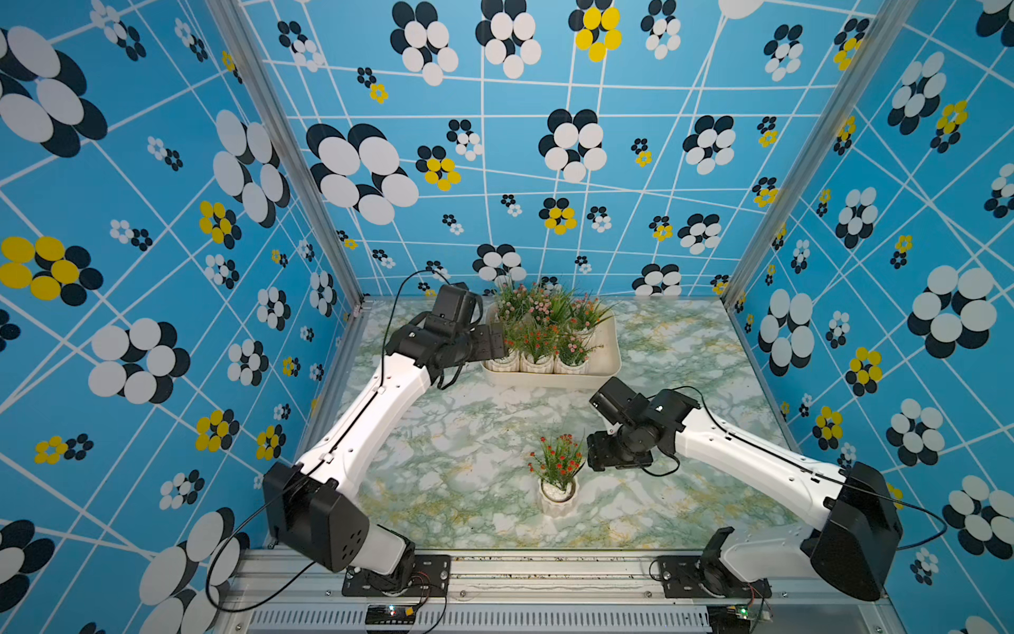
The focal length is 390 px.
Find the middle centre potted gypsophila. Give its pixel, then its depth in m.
(573, 346), 0.932 m
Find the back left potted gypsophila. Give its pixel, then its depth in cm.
(515, 304), 102.8 cm
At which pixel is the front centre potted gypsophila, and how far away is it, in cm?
(557, 465), 73.8 cm
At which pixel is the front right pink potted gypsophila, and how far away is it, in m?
(552, 308), 0.998 m
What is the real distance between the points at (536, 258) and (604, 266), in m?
0.212
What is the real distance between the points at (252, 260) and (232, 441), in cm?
36.3
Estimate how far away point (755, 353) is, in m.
1.140
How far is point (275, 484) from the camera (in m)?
0.412
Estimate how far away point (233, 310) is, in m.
0.743
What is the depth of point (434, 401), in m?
1.006
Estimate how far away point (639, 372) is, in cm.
106.1
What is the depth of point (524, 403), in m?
0.997
